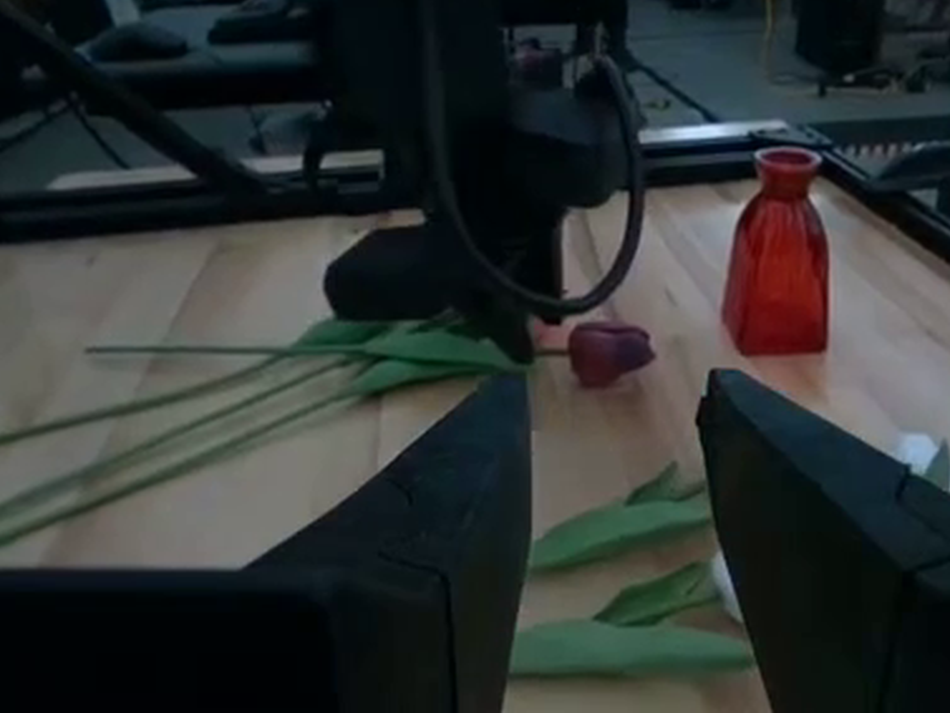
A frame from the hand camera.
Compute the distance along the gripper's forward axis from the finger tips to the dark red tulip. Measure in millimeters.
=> To be level with the dark red tulip, the gripper must still advance 297 mm.
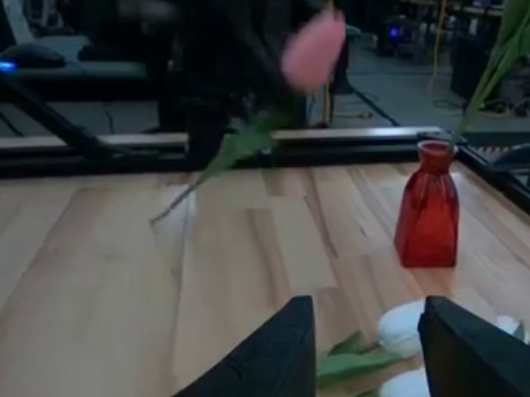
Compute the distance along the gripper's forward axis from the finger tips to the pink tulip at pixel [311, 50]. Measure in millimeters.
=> To be level with the pink tulip at pixel [311, 50], the gripper must still advance 243 mm.
